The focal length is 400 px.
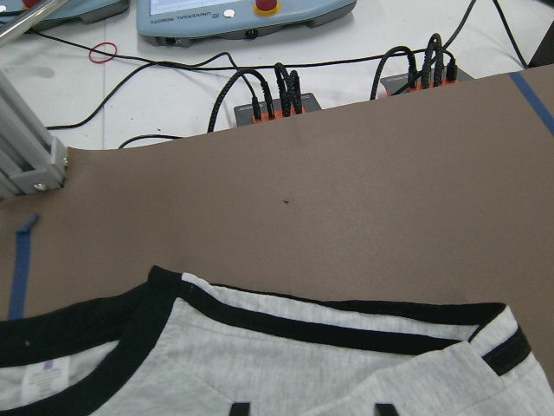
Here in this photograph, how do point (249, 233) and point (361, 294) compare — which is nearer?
point (361, 294)

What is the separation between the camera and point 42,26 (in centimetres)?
57.3

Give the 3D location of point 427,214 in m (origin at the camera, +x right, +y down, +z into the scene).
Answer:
(0.103, 0.005, 0.276)

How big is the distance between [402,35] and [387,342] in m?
0.444

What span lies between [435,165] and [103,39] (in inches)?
19.55

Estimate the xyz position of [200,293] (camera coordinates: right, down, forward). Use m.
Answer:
(-0.047, 0.053, 0.245)

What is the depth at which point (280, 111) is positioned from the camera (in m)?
0.425

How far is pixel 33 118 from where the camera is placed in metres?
0.269

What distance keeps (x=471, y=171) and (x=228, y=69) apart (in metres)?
0.337

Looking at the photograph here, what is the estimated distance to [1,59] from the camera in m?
0.552

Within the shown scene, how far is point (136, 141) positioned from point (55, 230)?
0.201 m

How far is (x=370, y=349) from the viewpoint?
0.226m

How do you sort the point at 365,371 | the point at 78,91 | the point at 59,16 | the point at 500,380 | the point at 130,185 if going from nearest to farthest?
the point at 500,380
the point at 365,371
the point at 130,185
the point at 78,91
the point at 59,16

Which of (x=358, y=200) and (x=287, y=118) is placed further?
(x=287, y=118)

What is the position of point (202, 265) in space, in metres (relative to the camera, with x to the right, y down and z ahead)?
(-0.050, 0.039, 0.264)

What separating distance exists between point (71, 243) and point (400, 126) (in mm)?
260

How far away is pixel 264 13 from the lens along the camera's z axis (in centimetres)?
51.3

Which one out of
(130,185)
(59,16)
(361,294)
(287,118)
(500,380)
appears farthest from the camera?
(59,16)

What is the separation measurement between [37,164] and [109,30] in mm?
383

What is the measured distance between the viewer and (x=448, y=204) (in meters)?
0.279

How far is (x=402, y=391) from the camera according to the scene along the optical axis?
20.5cm

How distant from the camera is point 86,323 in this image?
0.244 m

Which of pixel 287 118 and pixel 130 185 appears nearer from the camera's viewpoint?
pixel 130 185
